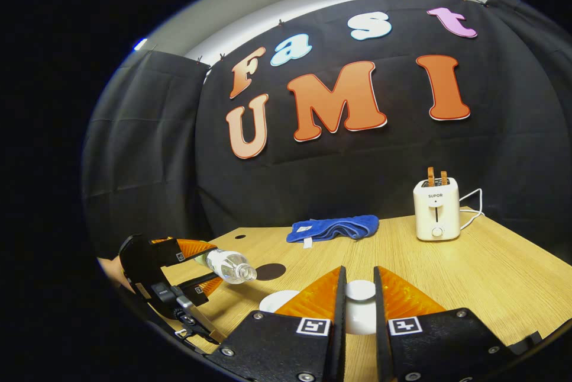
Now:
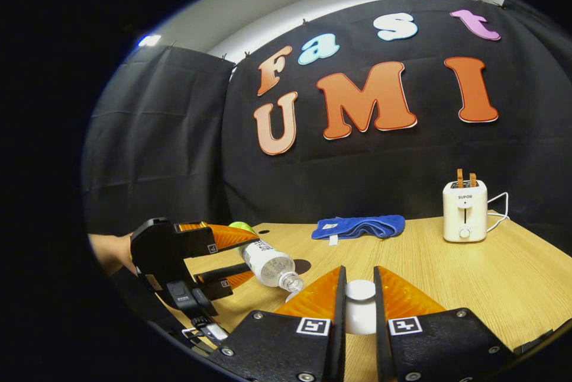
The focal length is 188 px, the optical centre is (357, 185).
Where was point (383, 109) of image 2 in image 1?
[352, 109]
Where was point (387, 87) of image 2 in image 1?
[357, 87]
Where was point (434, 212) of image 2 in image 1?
[405, 212]
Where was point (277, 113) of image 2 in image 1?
[248, 116]
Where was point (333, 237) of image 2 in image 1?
[307, 239]
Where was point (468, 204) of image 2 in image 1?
[438, 202]
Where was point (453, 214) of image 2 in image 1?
[425, 213]
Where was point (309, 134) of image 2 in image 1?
[280, 136]
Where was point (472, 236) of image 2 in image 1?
[445, 234]
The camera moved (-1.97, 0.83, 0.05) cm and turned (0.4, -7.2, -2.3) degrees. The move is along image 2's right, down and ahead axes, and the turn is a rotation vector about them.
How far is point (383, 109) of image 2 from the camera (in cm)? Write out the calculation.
In image 1: (352, 109)
Lens distortion: too large to triangulate
Estimated depth ≈ 63.2 cm
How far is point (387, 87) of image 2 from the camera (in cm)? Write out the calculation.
In image 1: (357, 87)
Lens distortion: too large to triangulate
Estimated depth ≈ 60.9 cm
